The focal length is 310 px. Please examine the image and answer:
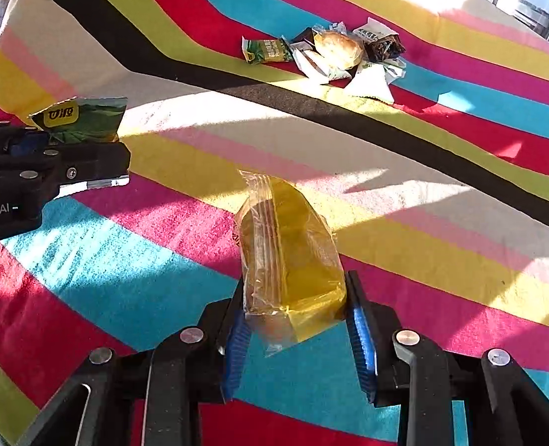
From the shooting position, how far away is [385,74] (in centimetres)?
30.3

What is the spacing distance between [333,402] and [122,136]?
25.1cm

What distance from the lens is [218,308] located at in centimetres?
9.5

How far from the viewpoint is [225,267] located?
0.180m

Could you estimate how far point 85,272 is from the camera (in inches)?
6.44

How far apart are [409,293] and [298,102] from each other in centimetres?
21.2

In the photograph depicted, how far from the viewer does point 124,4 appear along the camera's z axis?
256 millimetres

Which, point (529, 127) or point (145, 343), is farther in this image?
point (529, 127)

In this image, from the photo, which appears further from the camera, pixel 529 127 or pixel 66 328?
pixel 529 127

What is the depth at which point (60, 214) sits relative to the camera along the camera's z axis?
0.183 m

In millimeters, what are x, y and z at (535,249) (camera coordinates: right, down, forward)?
(250, 31, 214)

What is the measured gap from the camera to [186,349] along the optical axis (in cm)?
7.3

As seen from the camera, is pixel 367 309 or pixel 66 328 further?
pixel 66 328

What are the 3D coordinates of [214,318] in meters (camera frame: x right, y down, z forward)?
(-0.019, 0.029, 0.090)

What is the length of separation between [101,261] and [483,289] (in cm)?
26.5

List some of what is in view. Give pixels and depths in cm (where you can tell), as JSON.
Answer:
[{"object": "striped cloth", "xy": [447, 181], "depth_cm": 25.0}, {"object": "yellow clear wrapper", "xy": [291, 255]}]

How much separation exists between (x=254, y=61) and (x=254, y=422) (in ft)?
1.147

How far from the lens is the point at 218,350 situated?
76mm
